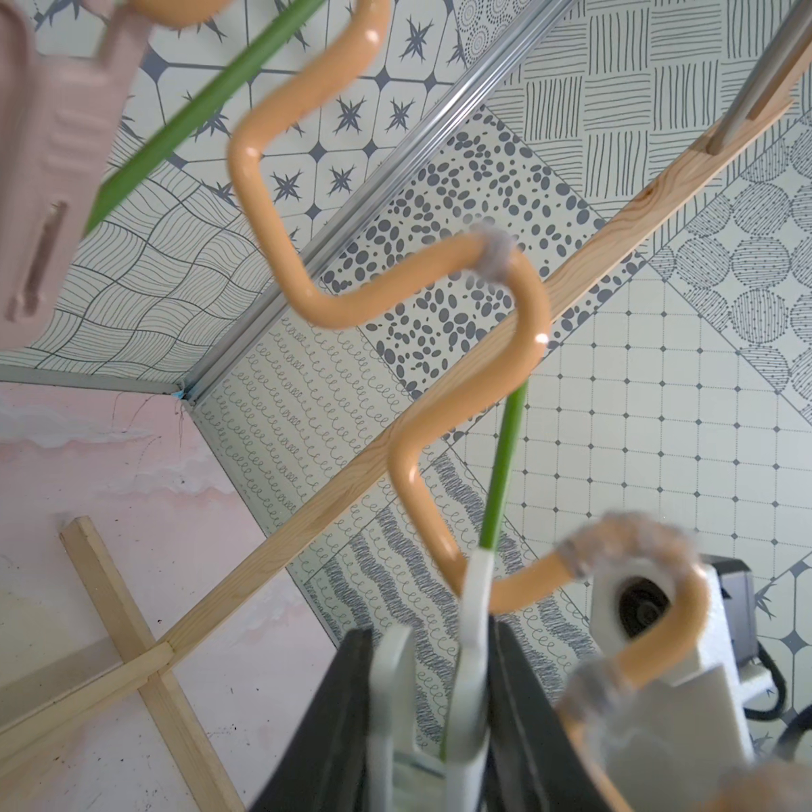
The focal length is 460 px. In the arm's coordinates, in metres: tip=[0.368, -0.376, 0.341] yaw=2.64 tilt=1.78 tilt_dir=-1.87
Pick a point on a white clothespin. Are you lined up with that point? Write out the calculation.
White clothespin: pixel (471, 633)
Spot straight below the gripper: (427, 653)
Offset right in the image: about -0.001 m
Offset up in the image: about -0.009 m (measured in the arm's xy plane; from this camera angle, the point appears above the landing spot)
Image right, in the arm's axes = (cos(yaw), sin(yaw)) = (cos(2.64), sin(2.64)) = (-0.877, 0.481)
Image up, in the arm's axes = (-sin(yaw), cos(yaw)) = (-0.481, -0.877)
Move = offset right * image right + offset up * image up = -0.001 * (-0.877, 0.481) + (-0.009) * (-0.481, -0.877) = (0.005, 0.007) m
Target = tip + move = (0.368, -0.376) + (0.005, 0.007) = (0.373, -0.369) m
Distance to move = sqrt(0.005^2 + 0.007^2) = 0.009 m
Lined up (within 0.02 m)? 0.009 < 0.02, so yes
